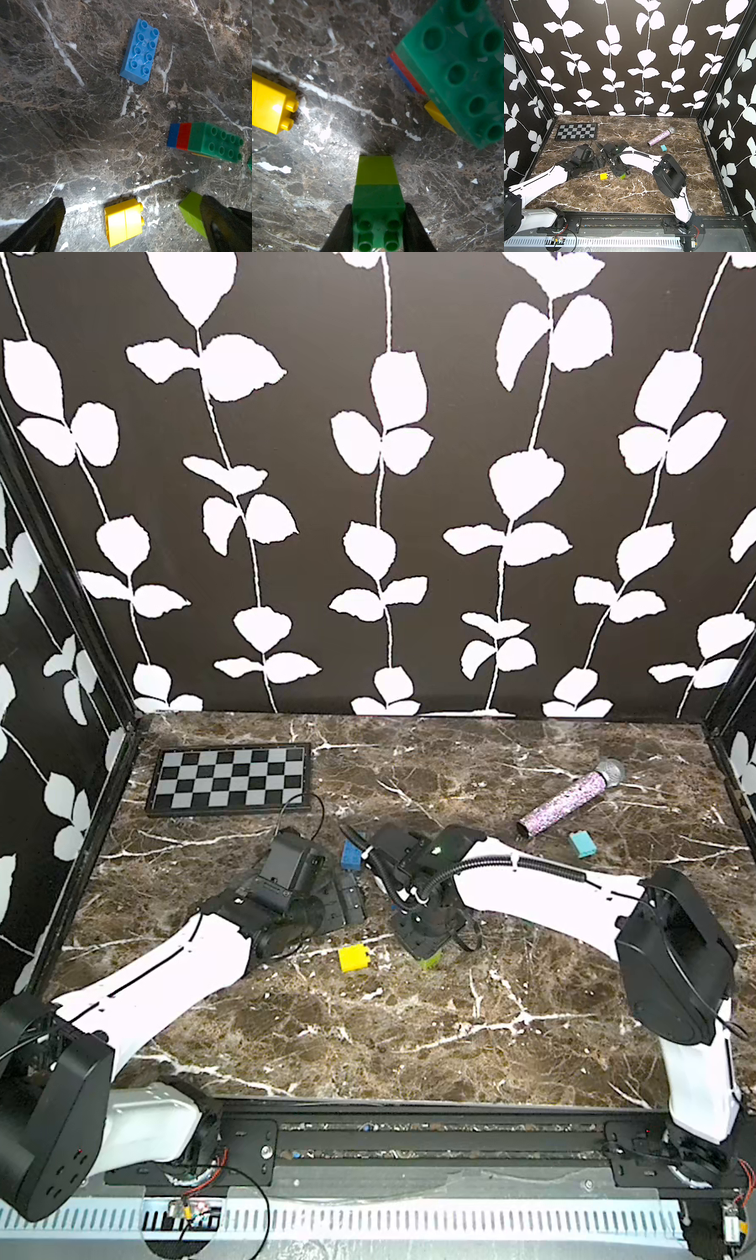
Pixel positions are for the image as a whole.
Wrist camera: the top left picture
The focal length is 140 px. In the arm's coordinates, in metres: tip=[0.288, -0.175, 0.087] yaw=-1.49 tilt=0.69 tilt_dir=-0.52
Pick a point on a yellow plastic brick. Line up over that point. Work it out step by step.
Yellow plastic brick: pixel (124, 221)
Going straight down, the gripper lands at: (103, 174)
Offset right in the image ~ 0.019 m
Offset up in the image ~ -0.046 m
Image right, in the arm's axes = (cos(yaw), sin(yaw)) = (cos(-1.49), sin(-1.49)) = (0.081, -0.997)
Image up, in the arm's axes = (-sin(yaw), cos(yaw)) = (0.997, 0.081)
Move = offset right * image right + offset up * image up = 0.019 * (0.081, -0.997) + (-0.046) * (0.997, 0.081) = (-0.044, -0.023) m
Goal = tip + move = (0.288, -0.175) + (-0.044, -0.023) = (0.244, -0.198) m
Distance to move = sqrt((-0.044)**2 + (-0.023)**2) = 0.050 m
Lined up before the move (within 0.02 m)? 0.050 >= 0.02, so no
